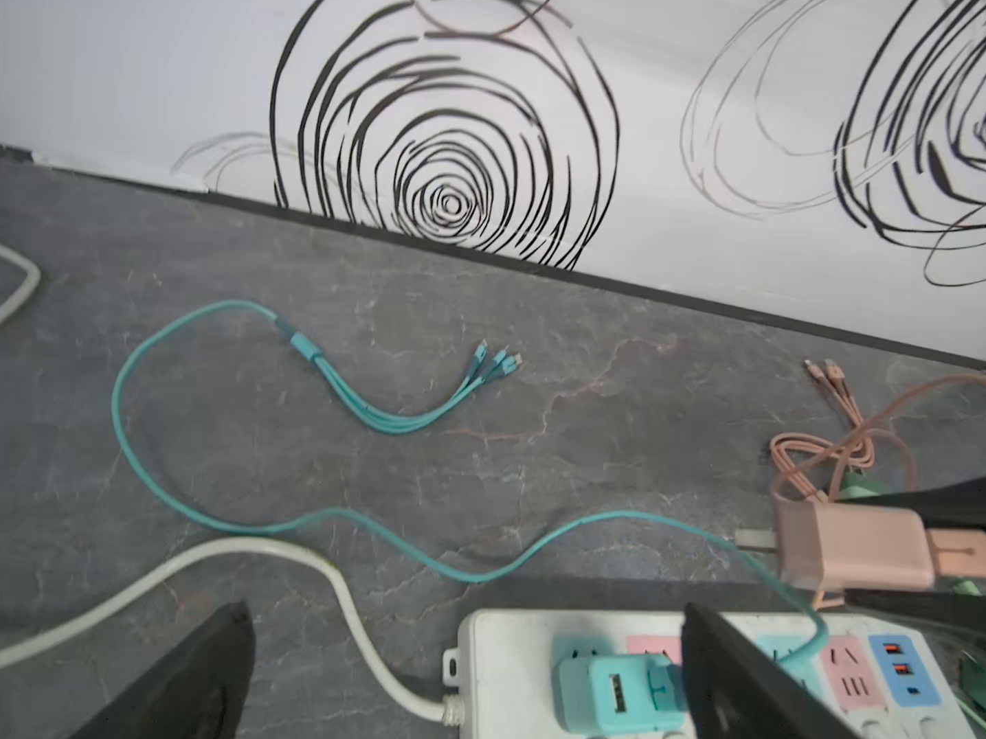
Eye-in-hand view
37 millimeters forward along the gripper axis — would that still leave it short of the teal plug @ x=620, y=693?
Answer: Yep.
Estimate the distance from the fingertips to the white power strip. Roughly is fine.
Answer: Approx. 163 millimeters.
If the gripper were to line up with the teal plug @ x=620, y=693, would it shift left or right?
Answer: Right.
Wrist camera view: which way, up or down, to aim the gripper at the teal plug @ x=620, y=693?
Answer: Down.
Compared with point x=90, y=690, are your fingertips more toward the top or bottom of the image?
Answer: Top.
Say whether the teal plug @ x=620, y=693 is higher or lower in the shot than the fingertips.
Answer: Lower.
